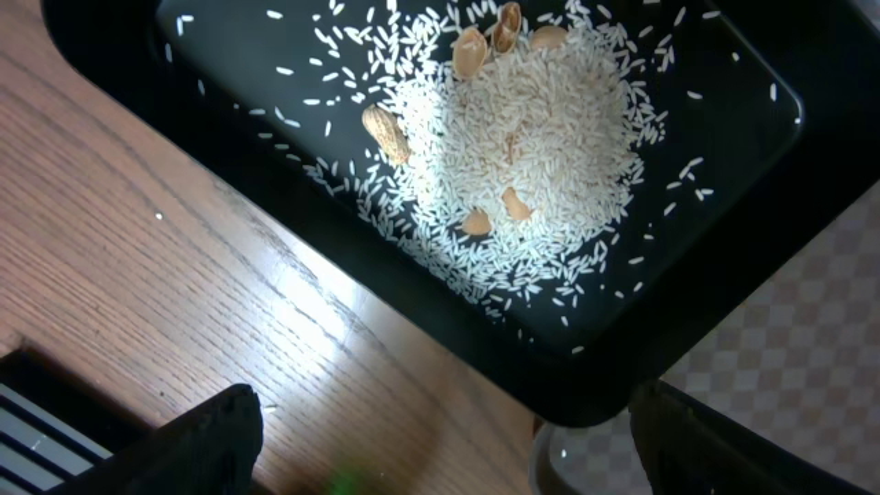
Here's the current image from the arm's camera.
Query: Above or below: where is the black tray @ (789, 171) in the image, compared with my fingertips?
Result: Above.
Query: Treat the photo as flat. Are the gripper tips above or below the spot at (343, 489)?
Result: Above.
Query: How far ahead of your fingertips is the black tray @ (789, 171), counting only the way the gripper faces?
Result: 121 millimeters.
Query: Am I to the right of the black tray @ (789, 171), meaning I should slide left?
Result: No.
